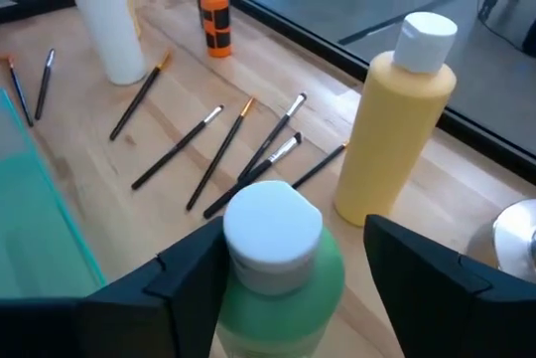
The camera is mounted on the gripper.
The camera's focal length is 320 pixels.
<question>In the wrist cam view, is the white cap @ (429, 30) up or down from where the gripper points, and by how much?
(1) down by 6.8 cm (2) up by 6.8 cm</question>
<answer>2</answer>
<question>Is it a move to the right to line the TCP up with the white cap @ (429, 30)?
(1) Yes (2) No</question>
<answer>1</answer>
<question>Tool tip moves 3 cm along its heading. Still short of the white cap @ (429, 30) afterwards?
(1) No (2) Yes</question>
<answer>2</answer>
<question>For the green bottle, what's the left/right correction for the gripper, in centimetres?</question>
<answer>Left by 0.7 cm.</answer>
<question>From the camera, how far is the green bottle?
(1) 3.7 cm (2) 8.7 cm (3) 2.4 cm (4) 5.6 cm</question>
<answer>2</answer>
